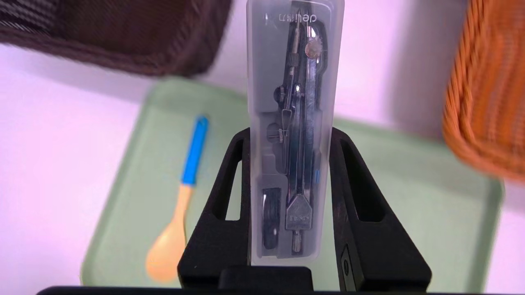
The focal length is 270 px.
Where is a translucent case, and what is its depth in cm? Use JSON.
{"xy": [294, 26], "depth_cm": 9.2}
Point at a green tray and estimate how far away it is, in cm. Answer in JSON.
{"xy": [443, 199], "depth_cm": 25.2}
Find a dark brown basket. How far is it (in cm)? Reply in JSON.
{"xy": [144, 37], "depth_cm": 34.1}
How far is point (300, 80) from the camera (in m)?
0.10
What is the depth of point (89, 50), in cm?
23.6
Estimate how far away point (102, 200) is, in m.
0.32
